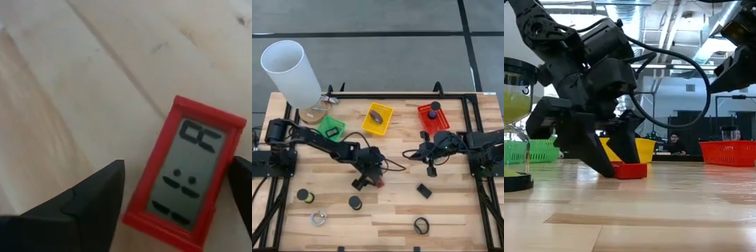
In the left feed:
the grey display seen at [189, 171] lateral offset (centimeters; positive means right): 0.3
